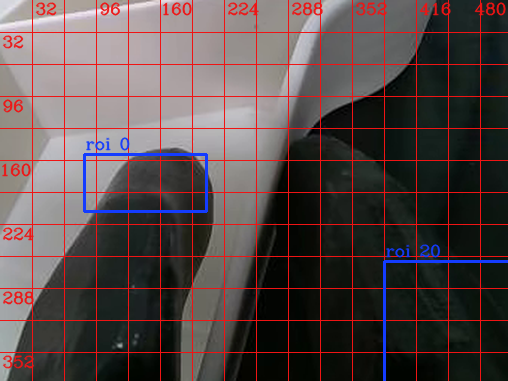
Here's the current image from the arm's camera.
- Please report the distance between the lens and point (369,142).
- 12.5 centimeters
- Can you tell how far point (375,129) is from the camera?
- 12.6 centimeters
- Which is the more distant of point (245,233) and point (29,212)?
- Point (29,212)
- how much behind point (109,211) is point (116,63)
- 4.2 centimeters
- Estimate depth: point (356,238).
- 6.9 centimeters
